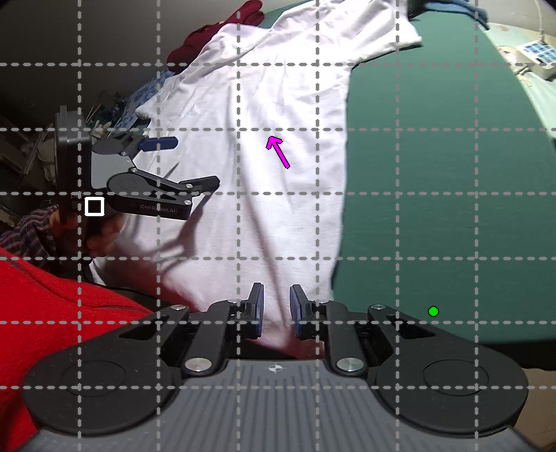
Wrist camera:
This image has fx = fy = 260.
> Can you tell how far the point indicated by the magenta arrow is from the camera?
28.9 cm.
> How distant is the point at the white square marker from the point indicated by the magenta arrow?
20.9 cm.
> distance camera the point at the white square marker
21.3 cm.
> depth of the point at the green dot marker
14.5 cm.
